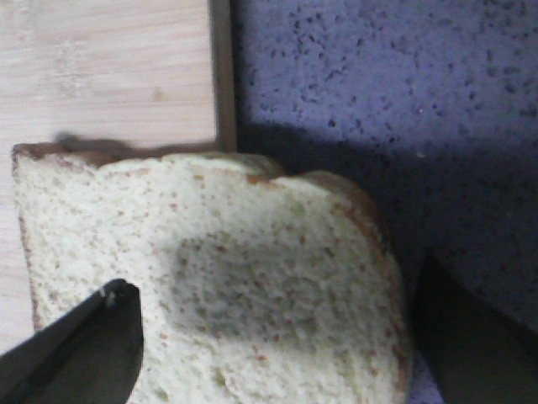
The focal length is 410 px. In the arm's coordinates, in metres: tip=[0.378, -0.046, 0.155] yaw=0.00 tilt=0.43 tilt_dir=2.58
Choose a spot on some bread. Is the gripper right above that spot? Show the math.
Bread: at (211, 279)
Spot straight below the gripper: (294, 286)
Offset right in the image ≈ -0.030 m
Offset up in the image ≈ -0.001 m
Image right, in the arm's axes = (cos(yaw), sin(yaw)) = (cos(0.00), sin(0.00)) = (1.000, 0.000)
Image up, in the arm's axes = (-sin(yaw), cos(yaw)) = (0.000, 1.000)
Move = offset right * image right + offset up * image up = -0.030 * (1.000, 0.000) + (-0.001) * (0.000, 1.000) = (-0.030, -0.001) m
Goal = tip + move = (0.378, -0.046) + (-0.030, -0.001) = (0.348, -0.047) m
Length of the move = sqrt((-0.030)^2 + (-0.001)^2) = 0.030 m
Lined up (within 0.02 m)? 0.030 >= 0.02, so no
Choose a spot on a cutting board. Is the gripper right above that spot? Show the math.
Cutting board: at (102, 76)
Spot straight below the gripper: (294, 286)
Offset right in the image ≈ -0.080 m
Offset up in the image ≈ 0.071 m
Image right, in the arm's axes = (cos(yaw), sin(yaw)) = (cos(0.00), sin(0.00)) = (1.000, 0.000)
Image up, in the arm's axes = (-sin(yaw), cos(yaw)) = (0.000, 1.000)
Move = offset right * image right + offset up * image up = -0.080 * (1.000, 0.000) + 0.071 * (0.000, 1.000) = (-0.080, 0.071) m
Goal = tip + move = (0.378, -0.046) + (-0.080, 0.071) = (0.298, 0.025) m
Length of the move = sqrt((-0.080)^2 + 0.071^2) = 0.107 m
Lined up (within 0.02 m)? 0.107 >= 0.02, so no
